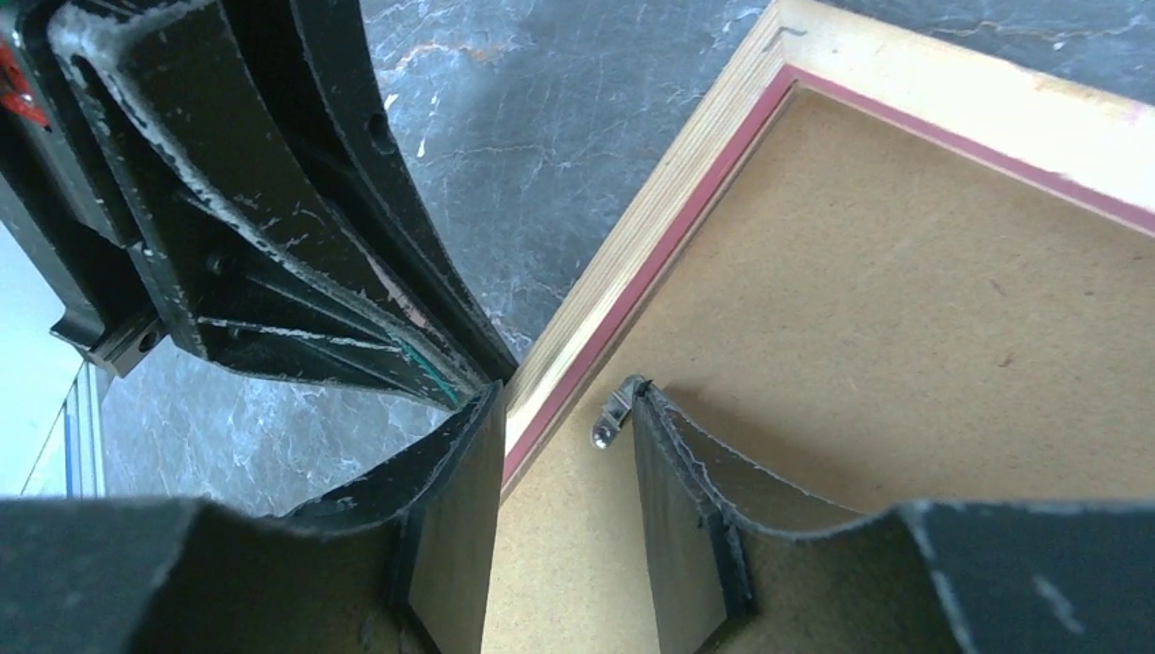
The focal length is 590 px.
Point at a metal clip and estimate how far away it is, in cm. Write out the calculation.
Position in the image: (614, 409)
Endpoints: (596, 445), (635, 375)
Apparent span = sqrt((635 - 596)**2 + (445 - 375)**2) = 80 px
Physical span ~ 2.2 cm
Distance = focal length * physical span / apparent span = 590 * 2.2 / 80 = 16.2 cm
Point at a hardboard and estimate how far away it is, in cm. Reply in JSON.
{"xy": [892, 327], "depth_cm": 12.5}
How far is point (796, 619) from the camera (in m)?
0.048
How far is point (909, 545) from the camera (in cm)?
3.2
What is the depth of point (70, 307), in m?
0.132
